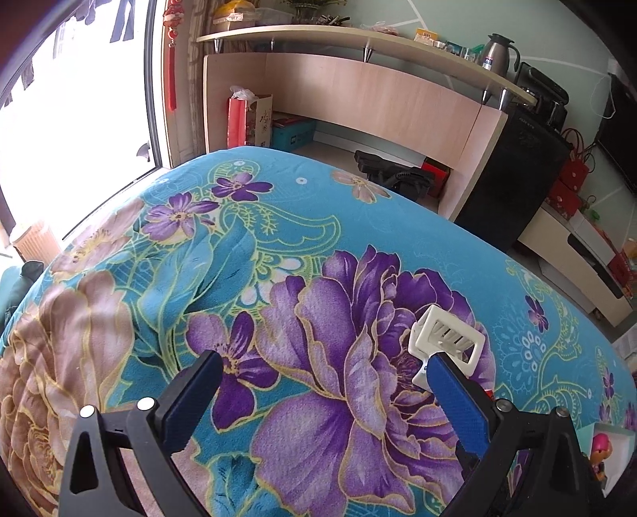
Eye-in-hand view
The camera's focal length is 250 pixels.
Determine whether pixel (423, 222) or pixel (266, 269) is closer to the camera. Pixel (266, 269)
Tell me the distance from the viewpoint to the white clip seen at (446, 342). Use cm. Approx. 15.7 centimetres
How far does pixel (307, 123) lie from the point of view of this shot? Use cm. Approx. 124.5 centimetres
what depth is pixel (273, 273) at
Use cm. Approx. 17.9 centimetres
